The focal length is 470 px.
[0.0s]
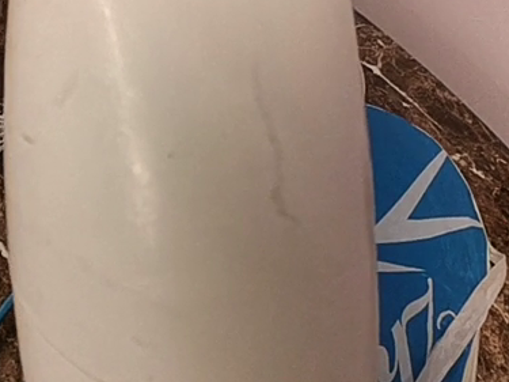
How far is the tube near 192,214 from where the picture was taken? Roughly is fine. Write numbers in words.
Six centimetres
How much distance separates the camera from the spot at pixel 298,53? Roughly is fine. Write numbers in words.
Seven centimetres
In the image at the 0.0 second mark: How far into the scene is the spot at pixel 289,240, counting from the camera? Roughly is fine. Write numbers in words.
Six centimetres
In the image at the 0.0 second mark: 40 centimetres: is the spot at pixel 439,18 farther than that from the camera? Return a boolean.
True
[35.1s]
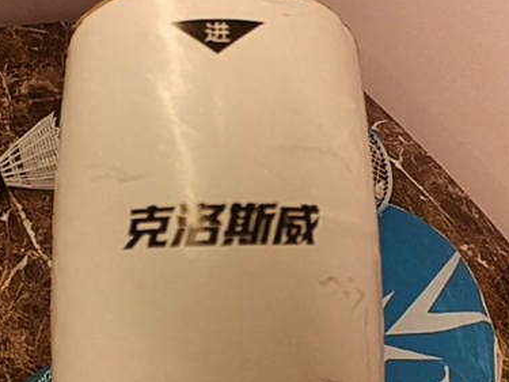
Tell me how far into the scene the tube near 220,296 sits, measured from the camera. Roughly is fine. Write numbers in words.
Six centimetres
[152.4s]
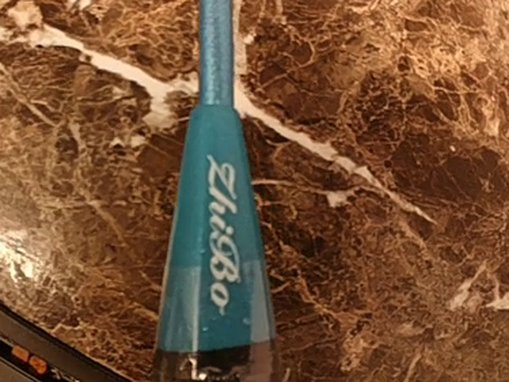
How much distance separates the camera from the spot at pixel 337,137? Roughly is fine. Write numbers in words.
Eighteen centimetres
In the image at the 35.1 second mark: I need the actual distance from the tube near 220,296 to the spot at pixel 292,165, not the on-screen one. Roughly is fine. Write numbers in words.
Two centimetres
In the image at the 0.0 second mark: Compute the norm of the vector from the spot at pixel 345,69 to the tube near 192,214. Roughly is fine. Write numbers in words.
Three centimetres
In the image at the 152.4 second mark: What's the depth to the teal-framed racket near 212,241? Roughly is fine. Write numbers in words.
Seven centimetres
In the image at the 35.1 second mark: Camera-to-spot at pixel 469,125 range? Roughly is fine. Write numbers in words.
Fifty-nine centimetres
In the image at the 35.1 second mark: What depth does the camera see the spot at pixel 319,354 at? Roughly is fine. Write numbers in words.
Six centimetres
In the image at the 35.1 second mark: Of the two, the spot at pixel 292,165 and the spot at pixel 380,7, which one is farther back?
The spot at pixel 380,7
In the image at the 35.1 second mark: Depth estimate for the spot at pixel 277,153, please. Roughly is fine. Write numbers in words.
Six centimetres
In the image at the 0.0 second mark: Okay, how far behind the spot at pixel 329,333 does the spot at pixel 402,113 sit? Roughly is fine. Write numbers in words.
Forty centimetres
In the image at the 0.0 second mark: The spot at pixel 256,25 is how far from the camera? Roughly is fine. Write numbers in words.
Six centimetres
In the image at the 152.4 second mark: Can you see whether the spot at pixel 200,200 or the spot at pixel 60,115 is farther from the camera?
The spot at pixel 60,115
